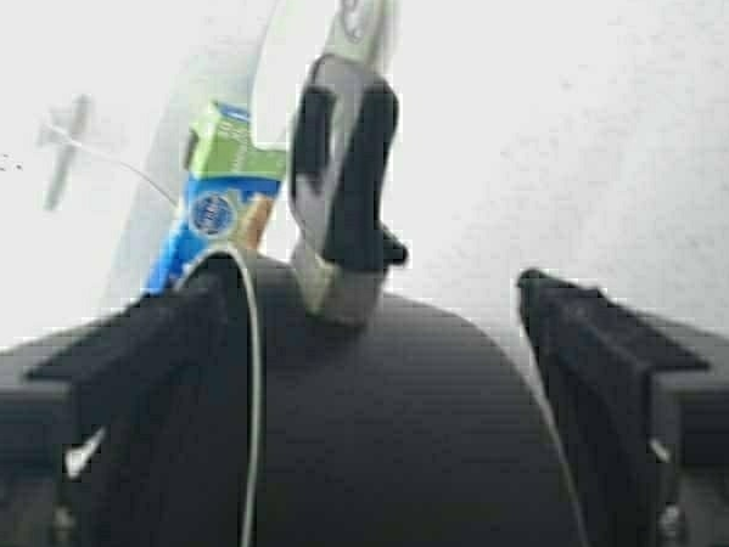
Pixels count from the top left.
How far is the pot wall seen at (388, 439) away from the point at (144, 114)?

0.627 metres

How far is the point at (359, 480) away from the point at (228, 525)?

0.167 metres

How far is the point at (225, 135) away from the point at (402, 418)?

0.497 metres

